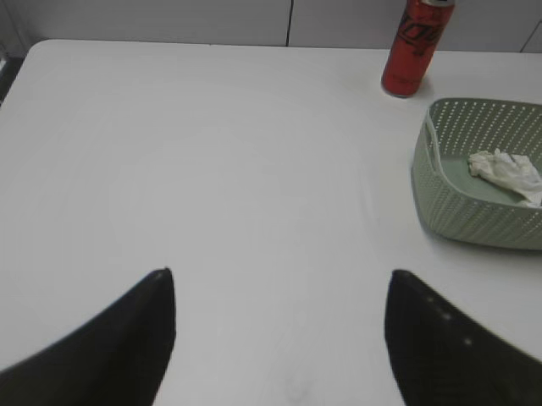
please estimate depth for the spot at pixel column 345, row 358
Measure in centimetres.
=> It's 37.3 cm away.
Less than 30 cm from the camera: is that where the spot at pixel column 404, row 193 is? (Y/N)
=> N.
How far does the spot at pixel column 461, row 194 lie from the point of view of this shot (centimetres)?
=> I'd estimate 38.3 cm.
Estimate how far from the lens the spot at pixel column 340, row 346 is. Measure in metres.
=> I'd estimate 0.379 m.
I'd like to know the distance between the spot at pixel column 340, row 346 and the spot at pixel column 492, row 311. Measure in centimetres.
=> ~15.5 cm
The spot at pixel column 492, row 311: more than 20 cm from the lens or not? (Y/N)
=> Y.
